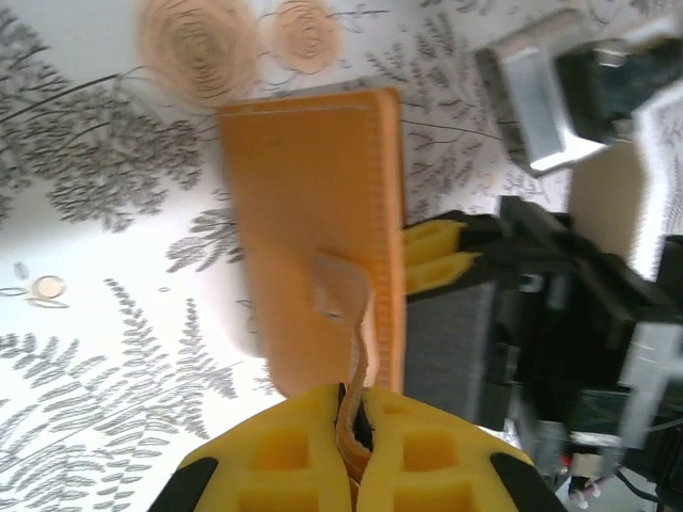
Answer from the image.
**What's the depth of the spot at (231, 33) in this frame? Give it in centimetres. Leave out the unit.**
14.3

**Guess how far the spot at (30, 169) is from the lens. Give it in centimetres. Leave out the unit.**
11.7

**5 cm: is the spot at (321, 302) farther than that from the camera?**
yep

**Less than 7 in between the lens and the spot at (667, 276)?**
yep

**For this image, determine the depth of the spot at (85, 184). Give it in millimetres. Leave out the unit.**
126

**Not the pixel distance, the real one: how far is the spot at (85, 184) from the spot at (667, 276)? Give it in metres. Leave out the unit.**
0.182

